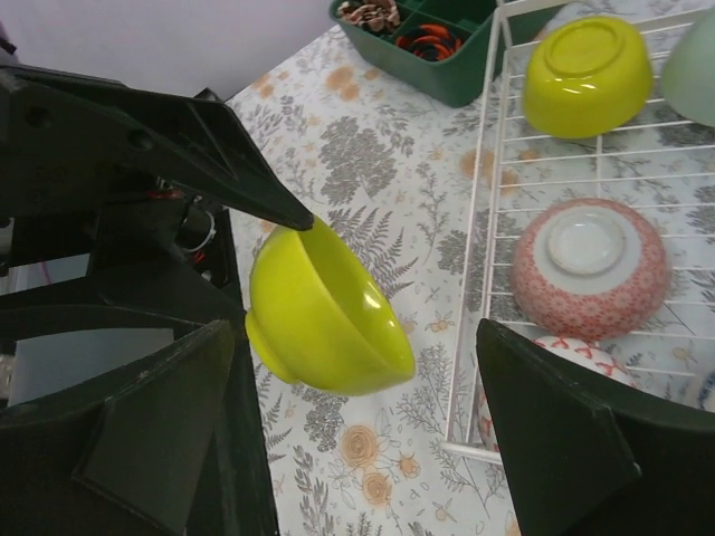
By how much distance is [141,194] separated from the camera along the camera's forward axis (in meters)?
0.23

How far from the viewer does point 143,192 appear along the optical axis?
0.747ft

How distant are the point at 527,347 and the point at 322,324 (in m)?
0.10

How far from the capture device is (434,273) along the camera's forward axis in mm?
464

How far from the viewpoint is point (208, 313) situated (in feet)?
0.77

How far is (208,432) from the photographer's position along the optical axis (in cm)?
12.4

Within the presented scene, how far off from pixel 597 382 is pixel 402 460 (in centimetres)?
35.5

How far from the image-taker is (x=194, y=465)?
4.48 inches

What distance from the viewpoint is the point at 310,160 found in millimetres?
611

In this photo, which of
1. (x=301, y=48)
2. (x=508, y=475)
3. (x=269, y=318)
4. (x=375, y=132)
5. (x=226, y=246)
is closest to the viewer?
(x=508, y=475)

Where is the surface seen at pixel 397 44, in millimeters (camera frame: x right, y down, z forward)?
(47, -276, 526)

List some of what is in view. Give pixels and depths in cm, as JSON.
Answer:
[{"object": "pink-patterned bowl", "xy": [590, 266], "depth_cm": 30.2}]

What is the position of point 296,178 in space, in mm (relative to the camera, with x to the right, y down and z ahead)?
(-85, -132, 610)

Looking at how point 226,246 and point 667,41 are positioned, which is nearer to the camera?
point 667,41

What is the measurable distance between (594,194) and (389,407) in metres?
0.29

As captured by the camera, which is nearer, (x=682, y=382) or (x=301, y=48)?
(x=682, y=382)

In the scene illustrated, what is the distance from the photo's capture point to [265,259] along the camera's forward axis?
209 millimetres

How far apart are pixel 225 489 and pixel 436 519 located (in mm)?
241
